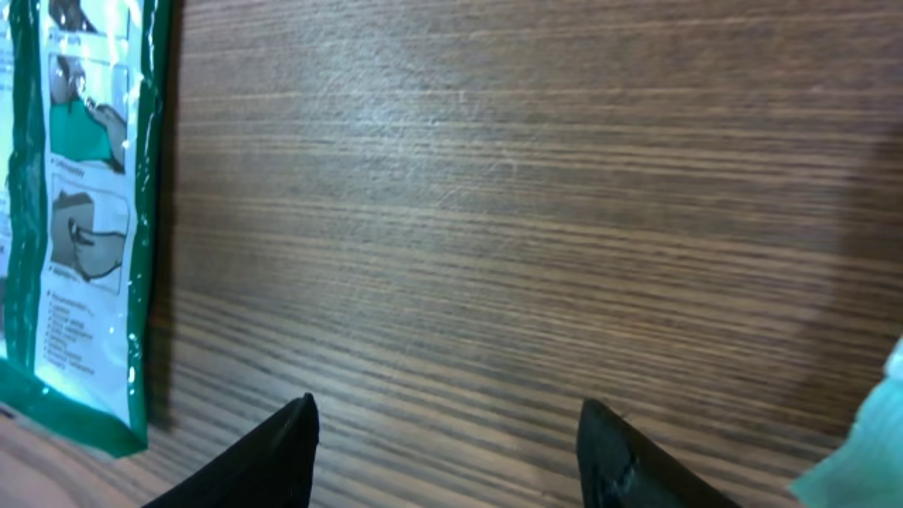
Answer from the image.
Along the approach vector, what's the offset from the TCP to the pale green plastic packet at pixel (82,98)? (Unit: cm) Number only.
Answer:
10.8
